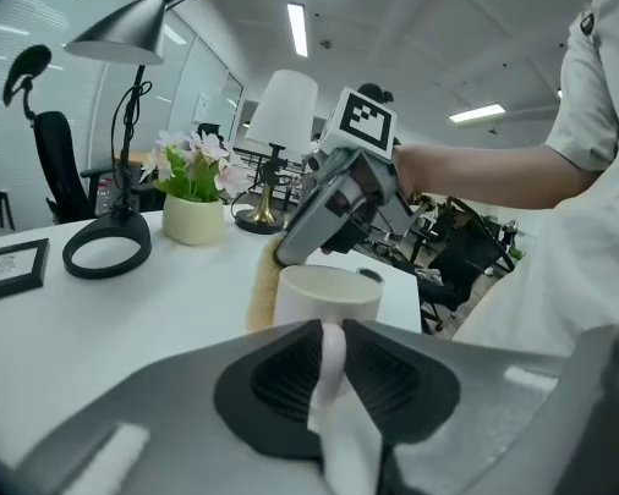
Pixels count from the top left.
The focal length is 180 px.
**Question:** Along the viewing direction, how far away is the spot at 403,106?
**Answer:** 2610 millimeters.

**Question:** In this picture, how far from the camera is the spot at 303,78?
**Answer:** 304 millimeters.

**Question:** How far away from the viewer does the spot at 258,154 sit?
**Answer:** 3459 millimeters.

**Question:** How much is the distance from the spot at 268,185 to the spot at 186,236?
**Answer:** 209 millimeters.

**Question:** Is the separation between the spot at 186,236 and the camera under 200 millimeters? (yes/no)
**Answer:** No.

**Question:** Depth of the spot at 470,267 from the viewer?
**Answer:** 1112 millimeters.

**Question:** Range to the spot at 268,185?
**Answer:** 413 millimeters.

